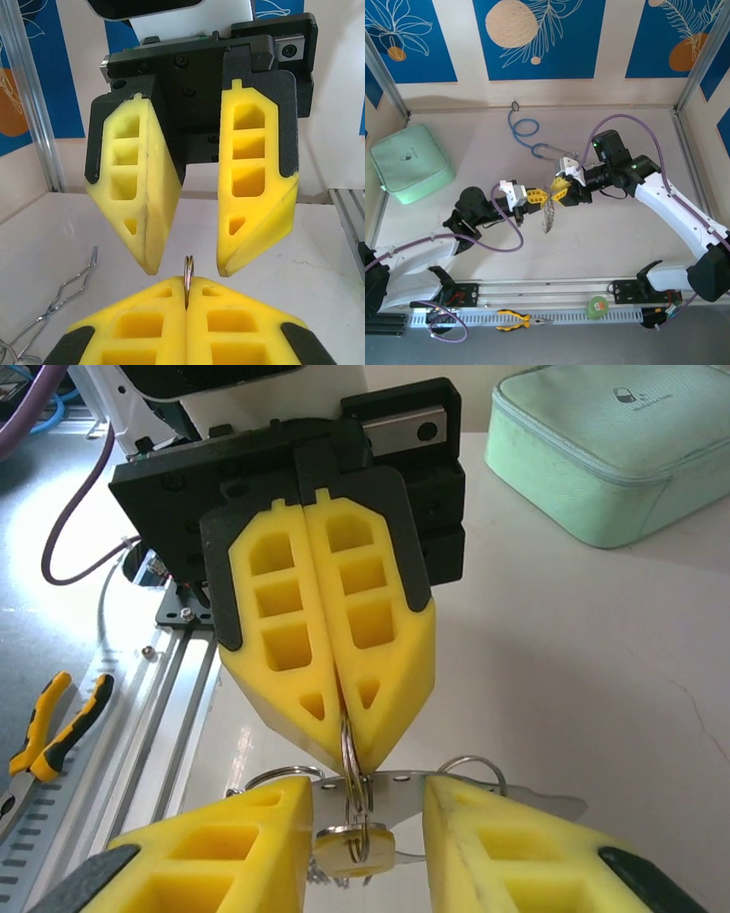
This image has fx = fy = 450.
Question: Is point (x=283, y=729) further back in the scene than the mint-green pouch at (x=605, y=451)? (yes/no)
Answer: no

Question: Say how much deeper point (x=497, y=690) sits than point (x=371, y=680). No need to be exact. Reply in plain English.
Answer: That's about 29cm.

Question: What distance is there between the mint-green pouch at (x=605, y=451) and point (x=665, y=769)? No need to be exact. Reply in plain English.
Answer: Roughly 29cm.

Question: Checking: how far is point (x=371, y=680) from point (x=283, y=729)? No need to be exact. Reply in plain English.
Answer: That's roughly 2cm.

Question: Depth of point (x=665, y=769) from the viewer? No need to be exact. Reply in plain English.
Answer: The camera is 34cm from point (x=665, y=769).

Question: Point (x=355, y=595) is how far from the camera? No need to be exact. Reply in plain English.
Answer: That's 10cm.

